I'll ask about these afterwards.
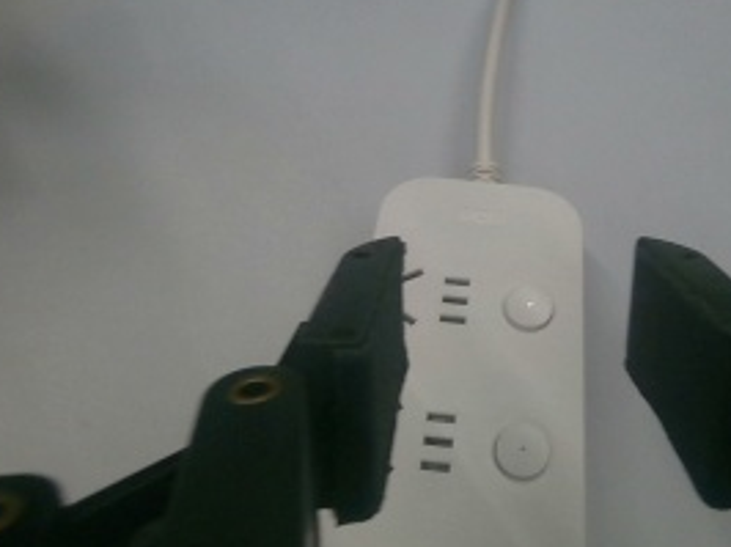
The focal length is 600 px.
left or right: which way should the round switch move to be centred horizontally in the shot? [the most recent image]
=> Left.
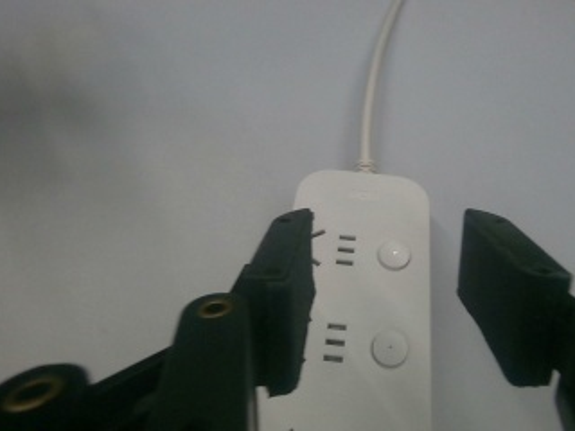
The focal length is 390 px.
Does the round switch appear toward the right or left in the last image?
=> Right.
